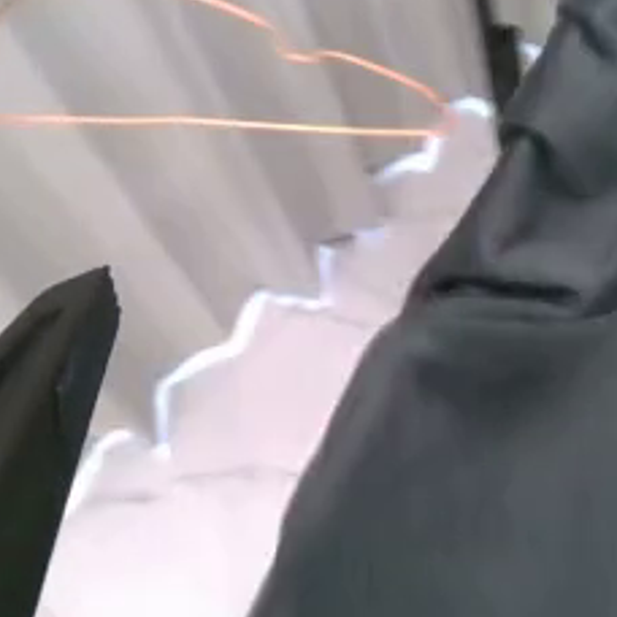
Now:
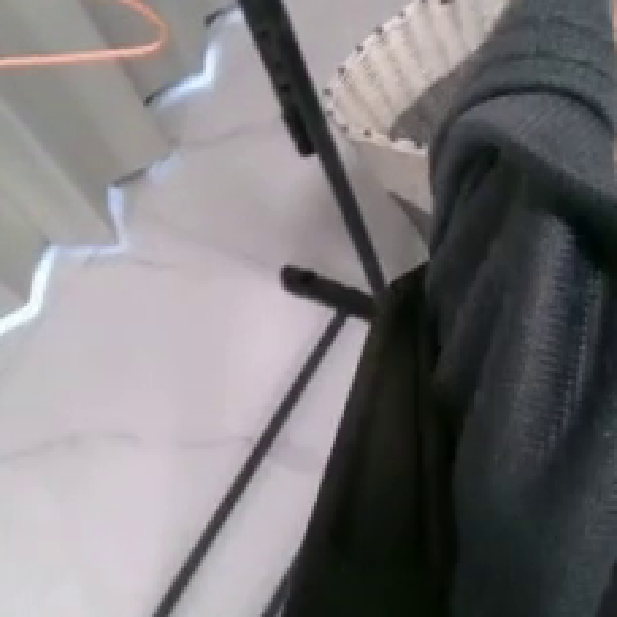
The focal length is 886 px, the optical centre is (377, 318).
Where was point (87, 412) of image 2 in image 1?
[268, 449]
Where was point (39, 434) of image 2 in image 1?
[221, 461]
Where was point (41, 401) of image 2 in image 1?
[229, 431]
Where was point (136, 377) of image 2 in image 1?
[318, 425]
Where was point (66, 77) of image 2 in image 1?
[305, 141]
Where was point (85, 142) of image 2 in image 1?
[310, 201]
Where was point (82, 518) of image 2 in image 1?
[248, 547]
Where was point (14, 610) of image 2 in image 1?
out of view
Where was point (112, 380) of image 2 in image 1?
[295, 423]
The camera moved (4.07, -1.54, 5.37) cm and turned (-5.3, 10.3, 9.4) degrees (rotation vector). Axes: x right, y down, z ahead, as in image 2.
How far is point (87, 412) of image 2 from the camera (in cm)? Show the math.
Same point in image 1: (268, 449)
Lens distortion: small
With the camera's turn undone = (268, 449) rotated by (5.3, -10.3, -9.4) degrees = (121, 399)
Parallax in x = 121 - 87 = 34 px
Pixels from centre = 121 - 377 = -256 px
Depth = (focal length * move right - pixels from centre * move ahead) / parallax = (886 * 4.07 - (-256) * 5.37) / 34 = (3606.02 - (-1374.72)) / 34 = 4980.74 / 34 = 146.5 cm
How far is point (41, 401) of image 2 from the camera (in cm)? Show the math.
Same point in image 1: (229, 431)
Lens distortion: small
With the camera's turn undone = (229, 431) rotated by (5.3, -10.3, -9.4) degrees = (76, 389)
Parallax in x = 76 - 41 = 35 px
Pixels from centre = 76 - 377 = -301 px
Depth = (focal length * move right - pixels from centre * move ahead) / parallax = (886 * 4.07 - (-301) * 5.37) / 35 = (3606.02 - (-1616.37)) / 35 = 5222.39 / 35 = 149.2 cm
